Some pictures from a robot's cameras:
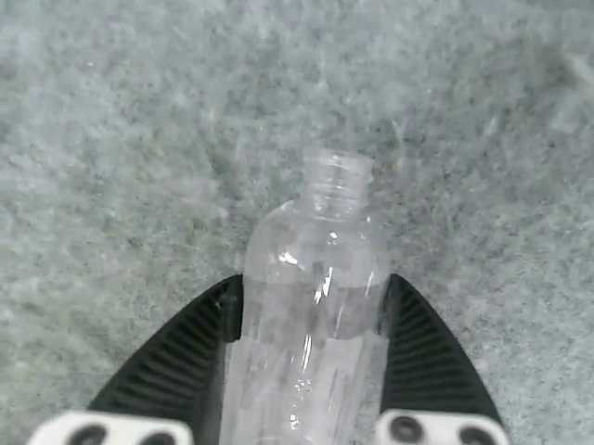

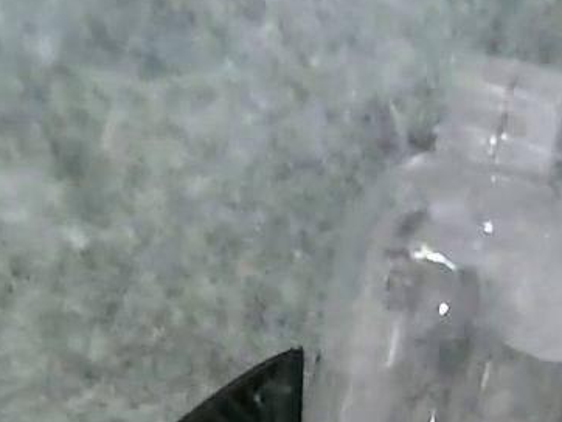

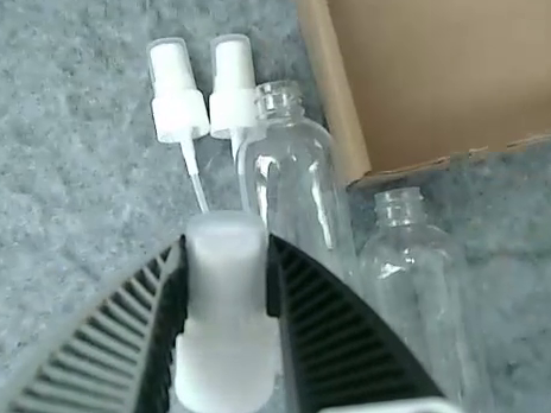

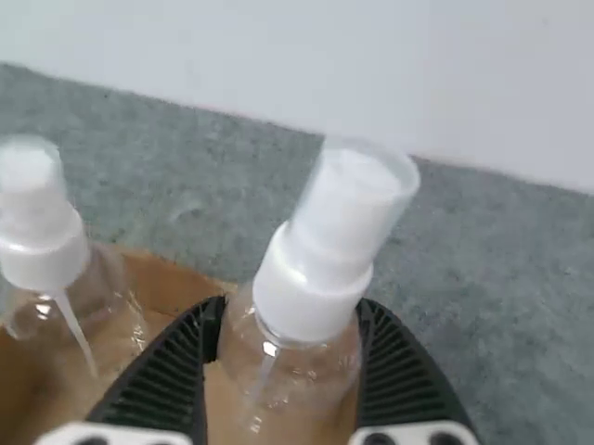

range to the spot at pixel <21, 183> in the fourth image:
11.4 cm
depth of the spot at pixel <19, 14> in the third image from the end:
11.7 cm
